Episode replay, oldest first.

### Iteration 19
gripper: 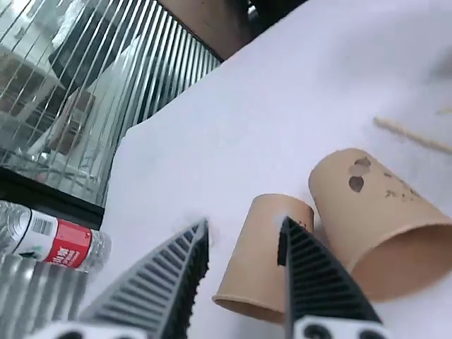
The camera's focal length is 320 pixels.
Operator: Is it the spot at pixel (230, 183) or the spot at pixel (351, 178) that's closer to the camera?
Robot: spot at pixel (351, 178)
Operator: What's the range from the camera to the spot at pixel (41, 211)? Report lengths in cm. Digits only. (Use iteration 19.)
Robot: 51
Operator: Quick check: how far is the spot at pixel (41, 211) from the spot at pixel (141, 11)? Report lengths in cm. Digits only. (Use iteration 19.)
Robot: 70

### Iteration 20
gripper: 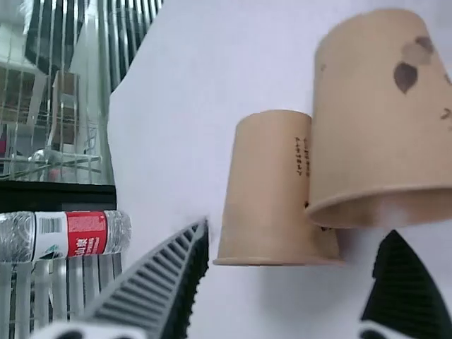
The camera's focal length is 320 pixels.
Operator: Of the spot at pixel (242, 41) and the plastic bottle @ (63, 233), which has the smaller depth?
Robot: spot at pixel (242, 41)
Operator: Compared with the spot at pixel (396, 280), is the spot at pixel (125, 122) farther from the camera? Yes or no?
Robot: yes
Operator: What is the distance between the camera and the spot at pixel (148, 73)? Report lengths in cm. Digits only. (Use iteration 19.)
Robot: 91
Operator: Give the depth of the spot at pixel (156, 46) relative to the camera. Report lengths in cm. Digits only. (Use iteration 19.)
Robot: 96
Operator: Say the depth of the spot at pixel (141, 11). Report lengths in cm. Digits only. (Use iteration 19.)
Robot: 96
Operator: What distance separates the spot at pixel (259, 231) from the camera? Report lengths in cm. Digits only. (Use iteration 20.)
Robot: 16
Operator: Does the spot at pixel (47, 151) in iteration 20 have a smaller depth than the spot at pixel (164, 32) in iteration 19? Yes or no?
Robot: yes
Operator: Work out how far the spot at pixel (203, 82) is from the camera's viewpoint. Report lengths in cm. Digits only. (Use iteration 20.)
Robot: 35
